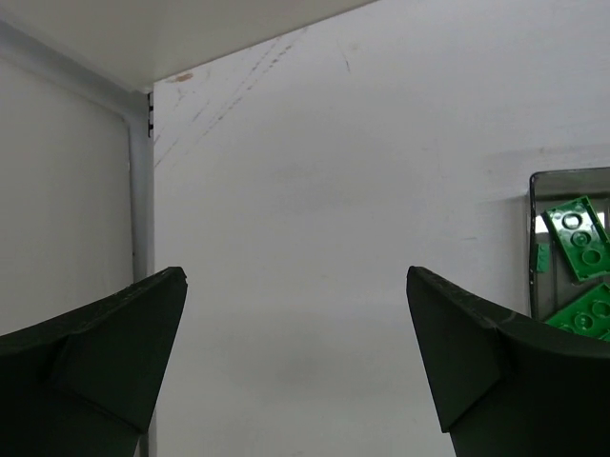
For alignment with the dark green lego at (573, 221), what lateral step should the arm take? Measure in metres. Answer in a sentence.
The lateral offset of the dark green lego at (573, 221) from the gripper fingertips is 0.226 m to the right.

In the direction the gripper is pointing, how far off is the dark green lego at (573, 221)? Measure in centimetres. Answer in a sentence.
Only counting the approach direction, the dark green lego at (573, 221) is forward of the fingertip plane by 11.8 cm.

